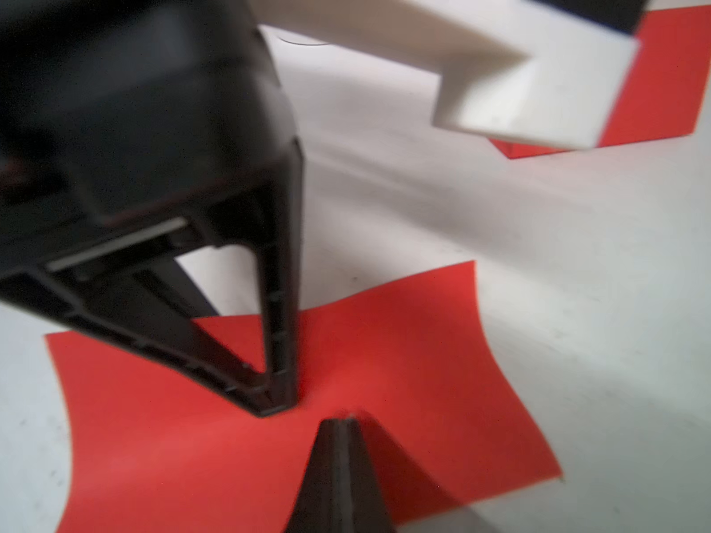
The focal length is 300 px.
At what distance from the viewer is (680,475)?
3.93 inches

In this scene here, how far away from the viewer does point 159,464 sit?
0.093 metres

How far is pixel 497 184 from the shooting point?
0.193 metres

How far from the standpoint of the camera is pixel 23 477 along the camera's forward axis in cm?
9.0

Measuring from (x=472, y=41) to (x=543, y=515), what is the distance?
119 millimetres

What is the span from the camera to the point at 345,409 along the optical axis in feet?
0.349

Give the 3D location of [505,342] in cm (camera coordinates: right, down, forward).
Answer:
(6.0, 2.9, 12.6)

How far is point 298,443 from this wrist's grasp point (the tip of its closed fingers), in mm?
15

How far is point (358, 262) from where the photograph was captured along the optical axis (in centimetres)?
15.0

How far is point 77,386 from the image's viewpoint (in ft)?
0.342

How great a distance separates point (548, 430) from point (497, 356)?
26 mm

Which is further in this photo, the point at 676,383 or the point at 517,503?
the point at 676,383

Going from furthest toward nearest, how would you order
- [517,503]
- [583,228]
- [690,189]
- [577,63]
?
[690,189], [583,228], [517,503], [577,63]

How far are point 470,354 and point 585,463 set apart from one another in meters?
0.044

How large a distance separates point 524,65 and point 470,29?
1.4cm

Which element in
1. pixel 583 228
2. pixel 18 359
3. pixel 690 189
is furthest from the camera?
pixel 690 189

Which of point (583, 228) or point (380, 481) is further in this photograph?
point (583, 228)

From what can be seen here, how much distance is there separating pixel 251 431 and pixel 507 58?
0.393ft

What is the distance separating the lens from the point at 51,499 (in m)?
0.087

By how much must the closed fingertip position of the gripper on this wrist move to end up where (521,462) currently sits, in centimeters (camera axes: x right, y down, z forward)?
(5.8, 0.8, 0.4)

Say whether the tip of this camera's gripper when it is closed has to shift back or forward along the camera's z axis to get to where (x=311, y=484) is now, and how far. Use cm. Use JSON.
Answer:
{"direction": "back", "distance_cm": 2.7}

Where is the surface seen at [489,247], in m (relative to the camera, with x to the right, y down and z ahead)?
(0.068, -0.009, 0.159)

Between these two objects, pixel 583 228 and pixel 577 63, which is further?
pixel 583 228

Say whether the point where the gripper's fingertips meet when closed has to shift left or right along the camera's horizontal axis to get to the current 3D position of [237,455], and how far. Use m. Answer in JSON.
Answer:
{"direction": "left", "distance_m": 0.033}

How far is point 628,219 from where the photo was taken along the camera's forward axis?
175 millimetres

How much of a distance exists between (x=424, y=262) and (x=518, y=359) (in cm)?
5.5

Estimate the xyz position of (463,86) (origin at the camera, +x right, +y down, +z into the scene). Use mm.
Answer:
(26, -40, 73)
